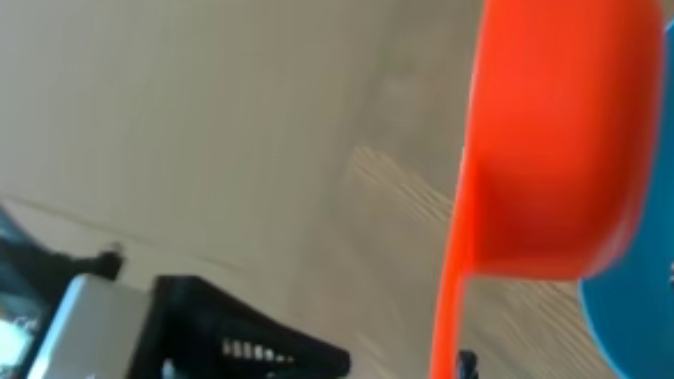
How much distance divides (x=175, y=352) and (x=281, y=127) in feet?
2.39

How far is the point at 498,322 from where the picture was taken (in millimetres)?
540

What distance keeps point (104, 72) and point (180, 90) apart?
90mm

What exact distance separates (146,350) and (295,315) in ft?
2.33

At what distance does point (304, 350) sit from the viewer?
335mm

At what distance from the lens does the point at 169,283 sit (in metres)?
0.33

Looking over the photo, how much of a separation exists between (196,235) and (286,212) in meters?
0.12

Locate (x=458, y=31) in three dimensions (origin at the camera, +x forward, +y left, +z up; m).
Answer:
(0.807, -0.135, 0.174)

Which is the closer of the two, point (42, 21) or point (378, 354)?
point (378, 354)

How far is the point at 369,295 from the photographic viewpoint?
0.79 meters

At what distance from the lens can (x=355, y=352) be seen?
77.3cm

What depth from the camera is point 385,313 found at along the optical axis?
2.421ft

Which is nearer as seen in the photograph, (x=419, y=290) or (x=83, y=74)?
(x=419, y=290)

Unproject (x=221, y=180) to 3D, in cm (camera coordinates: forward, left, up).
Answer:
(104.3, 14.8, 1.2)

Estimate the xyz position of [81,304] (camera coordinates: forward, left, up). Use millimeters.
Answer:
(242, 76, -35)

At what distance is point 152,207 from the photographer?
40.52 inches

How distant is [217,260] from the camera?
1.07 meters

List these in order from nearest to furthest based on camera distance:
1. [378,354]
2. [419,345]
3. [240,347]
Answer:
[240,347] < [419,345] < [378,354]

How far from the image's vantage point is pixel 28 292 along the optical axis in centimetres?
25.7

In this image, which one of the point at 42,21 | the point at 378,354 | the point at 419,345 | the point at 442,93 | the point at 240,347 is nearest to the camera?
the point at 240,347

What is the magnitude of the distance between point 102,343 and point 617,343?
0.18 metres

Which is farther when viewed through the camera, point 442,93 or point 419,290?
point 442,93

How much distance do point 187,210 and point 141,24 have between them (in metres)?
0.25
